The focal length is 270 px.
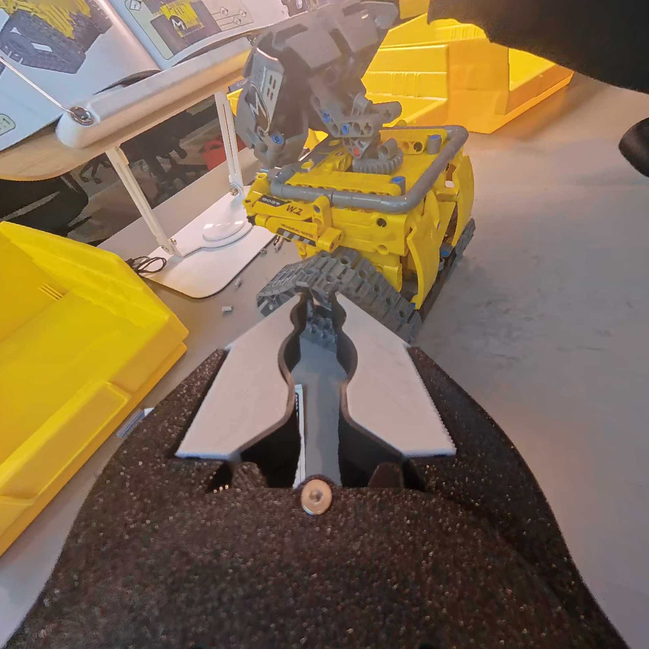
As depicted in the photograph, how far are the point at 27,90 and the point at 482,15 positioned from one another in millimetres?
345

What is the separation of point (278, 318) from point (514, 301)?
0.637ft

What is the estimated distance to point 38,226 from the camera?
1.461 m

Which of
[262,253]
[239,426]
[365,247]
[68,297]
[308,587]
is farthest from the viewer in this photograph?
[68,297]

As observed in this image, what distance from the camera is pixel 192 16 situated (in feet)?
0.758

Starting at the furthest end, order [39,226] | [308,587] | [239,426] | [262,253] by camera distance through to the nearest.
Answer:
[39,226]
[262,253]
[239,426]
[308,587]

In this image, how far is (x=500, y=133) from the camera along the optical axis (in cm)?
37.9

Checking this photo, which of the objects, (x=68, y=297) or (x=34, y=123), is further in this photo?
(x=68, y=297)

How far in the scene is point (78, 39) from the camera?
0.608ft

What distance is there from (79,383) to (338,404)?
25.1cm

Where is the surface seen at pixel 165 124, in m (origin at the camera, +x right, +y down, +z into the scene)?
(-0.937, -1.183, 1.608)

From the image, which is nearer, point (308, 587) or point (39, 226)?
point (308, 587)

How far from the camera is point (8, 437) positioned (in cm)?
23.7

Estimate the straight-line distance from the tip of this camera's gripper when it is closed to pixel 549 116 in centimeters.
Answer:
47.0

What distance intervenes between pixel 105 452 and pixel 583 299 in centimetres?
37.7

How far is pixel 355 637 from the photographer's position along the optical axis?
37 millimetres

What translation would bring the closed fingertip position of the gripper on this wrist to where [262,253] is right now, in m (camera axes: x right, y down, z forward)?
(-0.075, -0.072, 0.178)

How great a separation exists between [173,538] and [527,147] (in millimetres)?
481

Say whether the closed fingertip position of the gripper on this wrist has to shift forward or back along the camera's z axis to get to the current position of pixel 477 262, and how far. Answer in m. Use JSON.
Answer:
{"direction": "forward", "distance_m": 0.091}

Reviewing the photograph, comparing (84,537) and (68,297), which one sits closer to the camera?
(84,537)

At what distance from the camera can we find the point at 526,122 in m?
0.381

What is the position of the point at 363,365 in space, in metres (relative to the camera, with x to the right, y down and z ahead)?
(0.013, 0.013, 0.089)

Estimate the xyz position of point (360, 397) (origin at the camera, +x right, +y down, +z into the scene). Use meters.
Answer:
(0.010, 0.021, 0.078)

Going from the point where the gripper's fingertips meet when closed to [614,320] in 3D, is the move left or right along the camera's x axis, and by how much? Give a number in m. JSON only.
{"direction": "right", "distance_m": 0.196}

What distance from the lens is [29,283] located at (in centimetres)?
33.9

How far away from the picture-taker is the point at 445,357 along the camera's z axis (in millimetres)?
196
